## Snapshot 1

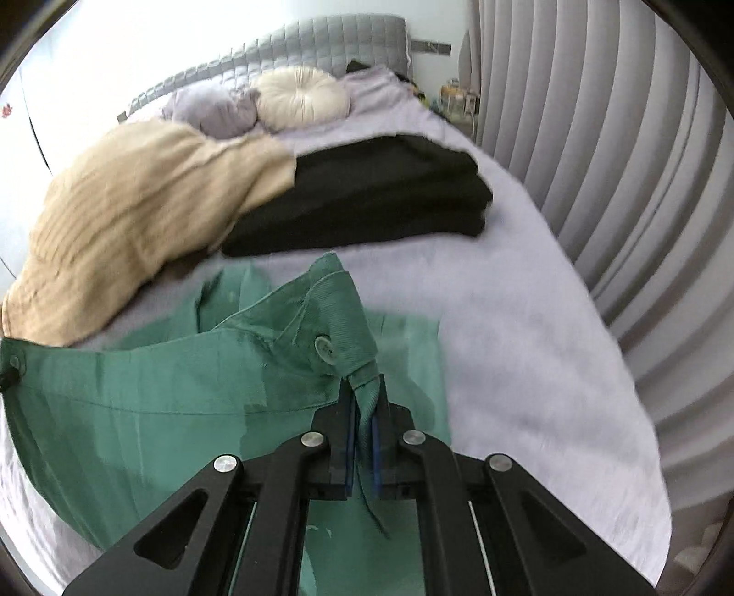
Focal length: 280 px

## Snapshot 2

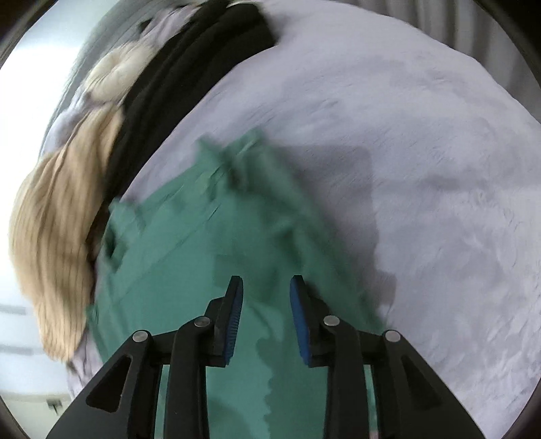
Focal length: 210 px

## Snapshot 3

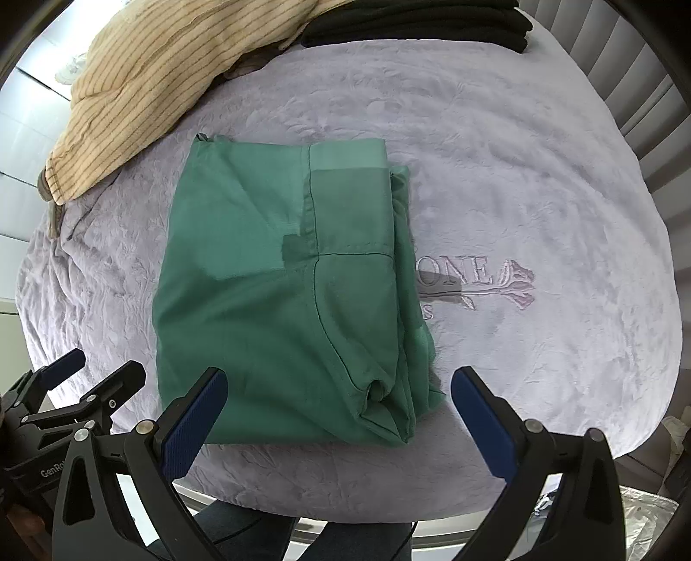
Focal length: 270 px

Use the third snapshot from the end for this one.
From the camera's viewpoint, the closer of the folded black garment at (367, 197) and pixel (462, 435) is pixel (462, 435).
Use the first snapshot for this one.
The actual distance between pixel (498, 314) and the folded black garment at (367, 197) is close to 23.9 centimeters.
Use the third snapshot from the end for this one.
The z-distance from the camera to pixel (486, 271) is 35.9 centimeters.
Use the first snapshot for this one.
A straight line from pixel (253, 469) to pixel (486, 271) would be 37.1 centimeters long.
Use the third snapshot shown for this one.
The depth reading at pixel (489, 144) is 20.5 centimeters.
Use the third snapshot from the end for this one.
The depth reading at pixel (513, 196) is 44.8 centimeters.
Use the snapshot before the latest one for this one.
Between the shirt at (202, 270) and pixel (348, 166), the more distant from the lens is the shirt at (202, 270).
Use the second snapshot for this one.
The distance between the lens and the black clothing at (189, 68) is 20.7 centimeters.
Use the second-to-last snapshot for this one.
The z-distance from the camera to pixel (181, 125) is 23.7 centimeters.
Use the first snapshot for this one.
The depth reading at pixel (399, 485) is 6.2 centimeters.
